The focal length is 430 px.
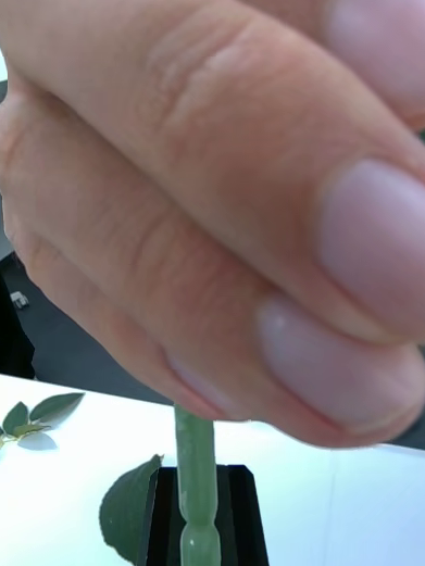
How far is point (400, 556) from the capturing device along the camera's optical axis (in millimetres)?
370

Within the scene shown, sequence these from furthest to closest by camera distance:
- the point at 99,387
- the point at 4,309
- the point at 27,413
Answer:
the point at 99,387 > the point at 4,309 > the point at 27,413

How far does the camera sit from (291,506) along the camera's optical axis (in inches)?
16.41

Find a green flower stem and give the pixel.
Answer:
[196,461]

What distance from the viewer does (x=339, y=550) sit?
1.249 feet

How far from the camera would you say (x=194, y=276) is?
0.202 ft

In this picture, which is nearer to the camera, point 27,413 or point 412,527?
point 412,527

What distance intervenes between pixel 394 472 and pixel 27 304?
2.125 m

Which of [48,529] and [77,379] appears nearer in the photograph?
[48,529]

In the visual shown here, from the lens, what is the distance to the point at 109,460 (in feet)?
1.612

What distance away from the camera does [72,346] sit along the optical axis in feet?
6.157

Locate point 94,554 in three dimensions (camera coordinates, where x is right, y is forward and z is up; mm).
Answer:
(-113, 408, -258)

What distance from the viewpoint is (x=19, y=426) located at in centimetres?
54.4

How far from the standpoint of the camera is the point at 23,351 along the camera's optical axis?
147.6 centimetres

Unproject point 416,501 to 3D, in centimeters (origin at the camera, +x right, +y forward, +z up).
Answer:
(18.7, 40.4, -20.0)

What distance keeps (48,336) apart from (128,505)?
1.685 m

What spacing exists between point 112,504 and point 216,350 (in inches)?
17.53

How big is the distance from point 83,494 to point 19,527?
2.73 inches
